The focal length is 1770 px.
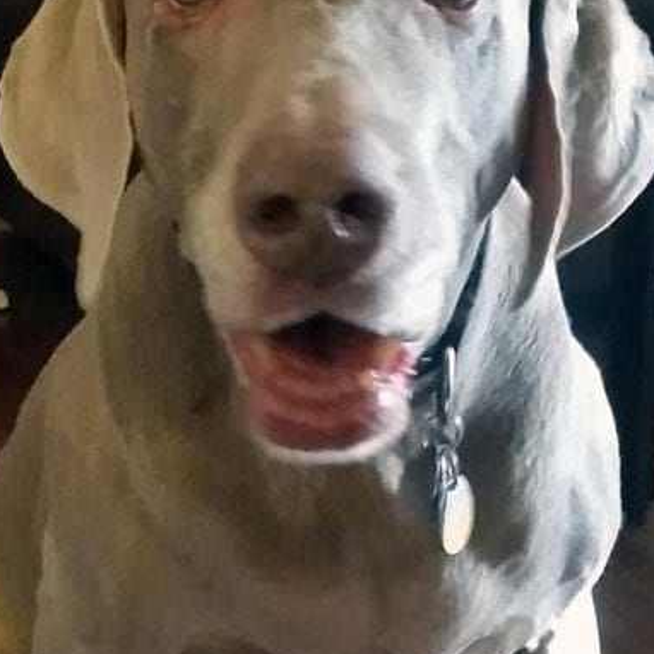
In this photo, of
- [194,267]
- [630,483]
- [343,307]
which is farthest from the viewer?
[630,483]

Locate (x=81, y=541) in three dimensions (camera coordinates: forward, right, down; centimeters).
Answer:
(114, -16, 14)

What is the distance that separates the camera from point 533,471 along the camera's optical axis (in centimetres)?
110

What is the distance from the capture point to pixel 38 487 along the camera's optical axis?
1.34m

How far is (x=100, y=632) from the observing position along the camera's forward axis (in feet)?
3.72

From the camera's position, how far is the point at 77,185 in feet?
3.67

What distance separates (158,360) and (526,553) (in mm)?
259

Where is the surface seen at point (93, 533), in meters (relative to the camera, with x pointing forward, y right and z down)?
(1.13, -0.15, 0.13)

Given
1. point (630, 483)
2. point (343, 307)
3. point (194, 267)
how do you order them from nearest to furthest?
point (343, 307) < point (194, 267) < point (630, 483)

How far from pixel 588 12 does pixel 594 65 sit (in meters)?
0.04

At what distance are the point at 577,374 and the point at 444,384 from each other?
0.16 metres

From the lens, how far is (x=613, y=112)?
1.08 metres

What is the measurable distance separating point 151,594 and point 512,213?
329 mm

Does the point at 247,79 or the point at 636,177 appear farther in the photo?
the point at 636,177

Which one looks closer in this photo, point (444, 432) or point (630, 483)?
point (444, 432)

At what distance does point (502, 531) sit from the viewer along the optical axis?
1.09 metres

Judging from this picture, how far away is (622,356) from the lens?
2057 mm

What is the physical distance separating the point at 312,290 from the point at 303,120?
0.28 ft

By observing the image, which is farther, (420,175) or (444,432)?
(444,432)

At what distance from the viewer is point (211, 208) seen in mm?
915

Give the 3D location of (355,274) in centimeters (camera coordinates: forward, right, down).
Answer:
(88, 1, -3)

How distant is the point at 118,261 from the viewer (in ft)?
3.74

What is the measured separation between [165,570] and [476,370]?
229 mm
